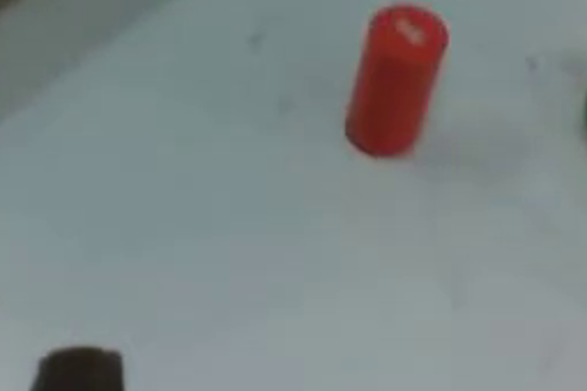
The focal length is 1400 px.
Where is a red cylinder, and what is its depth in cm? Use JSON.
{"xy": [392, 81], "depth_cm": 50.7}
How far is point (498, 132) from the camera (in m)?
0.55
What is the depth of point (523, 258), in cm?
51.1
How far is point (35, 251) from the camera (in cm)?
50.6
